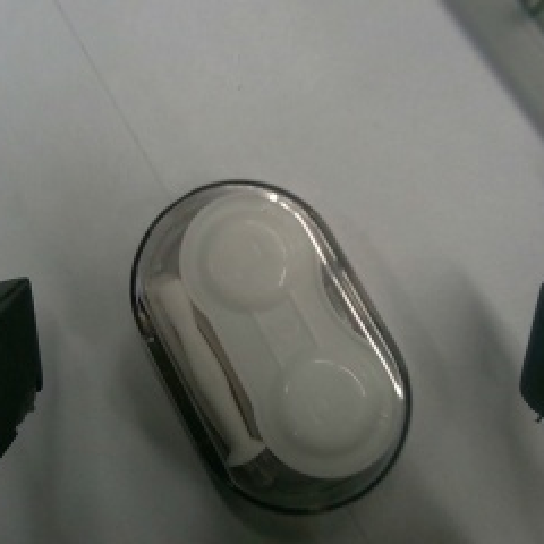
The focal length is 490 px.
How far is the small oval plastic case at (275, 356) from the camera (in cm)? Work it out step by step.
Physical size ≈ 6.3 cm
Endpoints: (193, 192), (347, 500)
Size in pixels = √((347 - 193)² + (500 - 192)²) = 344 px
Depth = focal length × physical size / size in pixels = 490 × 6.3 / 344 = 9.0 cm
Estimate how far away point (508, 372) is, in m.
0.105
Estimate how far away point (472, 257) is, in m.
0.108
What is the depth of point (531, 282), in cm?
10.7
